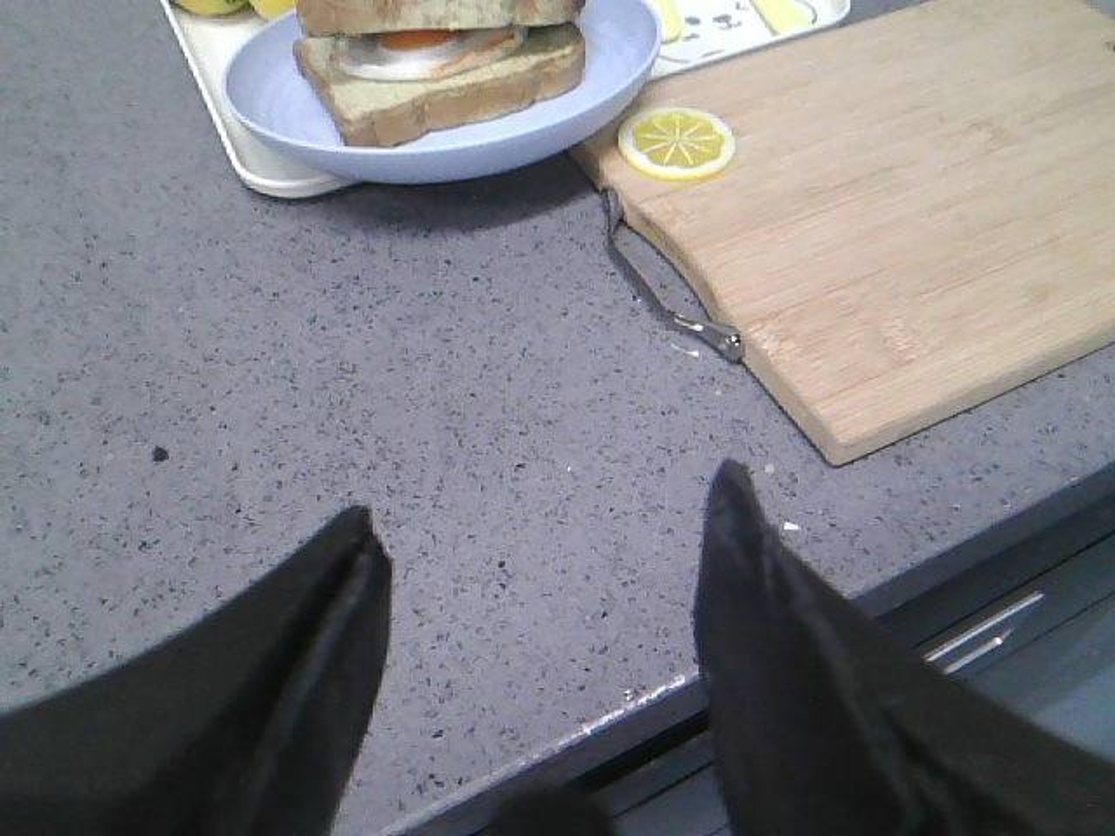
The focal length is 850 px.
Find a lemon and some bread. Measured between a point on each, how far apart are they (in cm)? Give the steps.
Lemon: pixel (675, 143), depth ≈ 42.3 cm
Bread: pixel (385, 114), depth ≈ 40.9 cm
Gap across the image ≈ 14.0 cm
Depth gap = 42.3 - 40.9 = 1.4 cm
Total distance = √(gap across the image² + depth gap²) = √(14.0² + 1.4²) = 14.1 cm
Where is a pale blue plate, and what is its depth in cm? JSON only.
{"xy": [272, 100], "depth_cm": 45.7}
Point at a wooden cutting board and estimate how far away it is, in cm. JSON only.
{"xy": [903, 235], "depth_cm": 38.2}
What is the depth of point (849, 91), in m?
0.46
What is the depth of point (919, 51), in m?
0.48
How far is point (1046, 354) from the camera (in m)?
0.34
